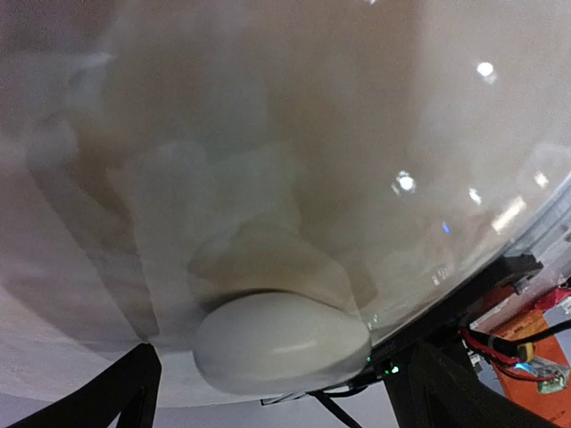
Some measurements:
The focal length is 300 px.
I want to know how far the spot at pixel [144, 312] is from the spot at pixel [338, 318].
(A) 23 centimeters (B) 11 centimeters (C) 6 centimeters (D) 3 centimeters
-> (C) 6 centimeters
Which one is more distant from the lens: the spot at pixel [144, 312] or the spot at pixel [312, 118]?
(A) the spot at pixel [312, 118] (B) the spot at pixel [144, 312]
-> (B) the spot at pixel [144, 312]
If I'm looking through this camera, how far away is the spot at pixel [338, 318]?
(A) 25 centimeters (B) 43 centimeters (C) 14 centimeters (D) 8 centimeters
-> (D) 8 centimeters
